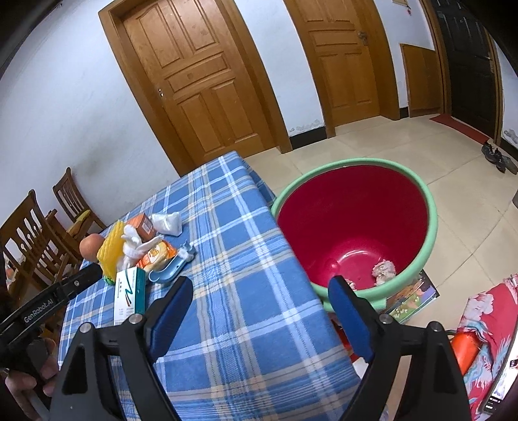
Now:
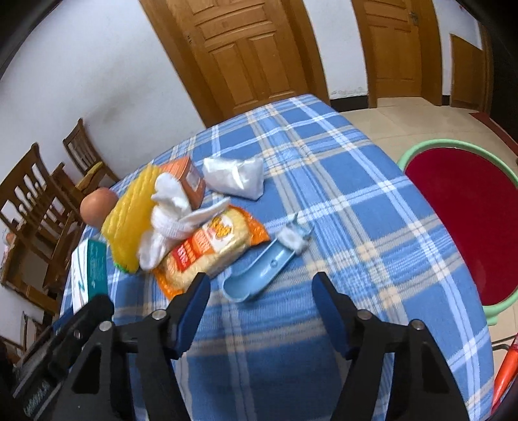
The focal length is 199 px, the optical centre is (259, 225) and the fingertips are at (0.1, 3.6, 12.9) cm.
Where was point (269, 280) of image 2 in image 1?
[174, 275]
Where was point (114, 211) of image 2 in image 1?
[102, 246]
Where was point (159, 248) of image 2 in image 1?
[127, 264]
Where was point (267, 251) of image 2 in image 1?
[173, 261]
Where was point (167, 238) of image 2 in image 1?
[130, 258]
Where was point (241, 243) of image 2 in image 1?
[163, 258]
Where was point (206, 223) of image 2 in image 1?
[150, 250]
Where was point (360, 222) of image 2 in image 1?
[223, 241]
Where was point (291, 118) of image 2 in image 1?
[212, 176]
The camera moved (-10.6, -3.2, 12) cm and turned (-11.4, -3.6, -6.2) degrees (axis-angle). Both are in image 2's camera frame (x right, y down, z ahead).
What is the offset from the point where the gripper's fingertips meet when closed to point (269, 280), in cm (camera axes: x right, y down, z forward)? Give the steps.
Match in image 1: (174, 275)
Lens distortion: too large to triangulate
Depth by eye ≈ 12.7 cm
Right of the camera = (x - centre x) × depth / focal length = (269 - 259) × 12.7 / 199 = 0.6 cm
Down from the camera = (y - centre y) × depth / focal length = (280 - 225) × 12.7 / 199 = 3.5 cm
From the fingertips = (right, down, depth) - fingertips = (0.6, 3.5, 12.7) - (0.1, 3.6, 12.9) = (0.5, -0.1, -0.2) cm
Between the fingers? yes
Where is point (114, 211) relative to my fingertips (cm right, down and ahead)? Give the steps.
Match in image 1: (102, 246)
Lens distortion: too large to triangulate
Depth by eye ≈ 11.9 cm
Right of the camera ≈ -10.8 cm
Down from the camera ≈ -1.0 cm
From the fingertips = (right, down, depth) - fingertips = (-10.8, -1.0, 11.9) - (0.1, 3.6, 12.9) = (-10.9, -4.6, -1.0) cm
Between the fingers? no
